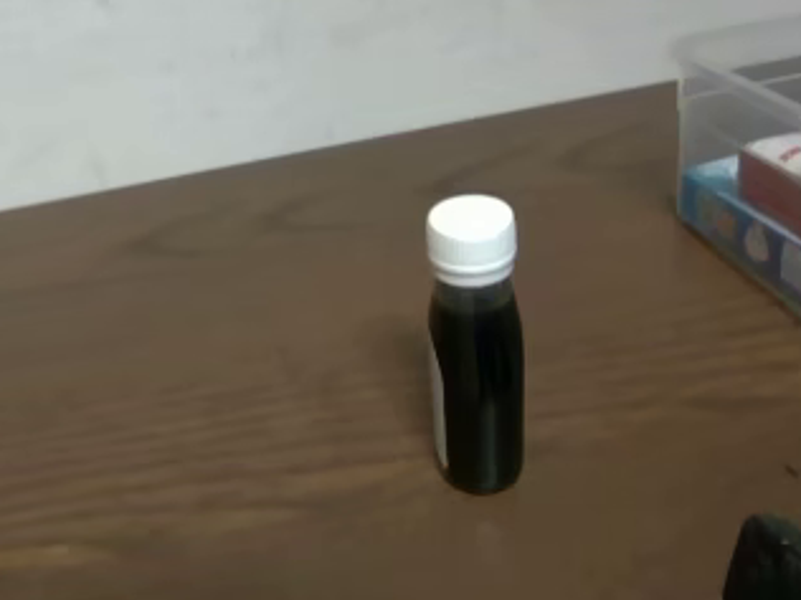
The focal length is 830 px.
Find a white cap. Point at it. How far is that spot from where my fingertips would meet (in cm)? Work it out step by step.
Where the fingertips would meet: pixel (310, 563), depth ≈ 9.5 cm
White cap: pixel (472, 218), depth ≈ 27.8 cm
Forward = object depth - fingertip depth = 27.8 - 9.5 = 18.3 cm
Right of the fingertips ≈ 5.3 cm
Down from the fingertips ≈ -5.2 cm
Distance = √(forward² + right² + down²) = √(18.3² + 5.3² + (-5.2)²) = 19.7 cm
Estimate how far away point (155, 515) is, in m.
0.335
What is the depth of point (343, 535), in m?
0.313
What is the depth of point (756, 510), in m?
0.297
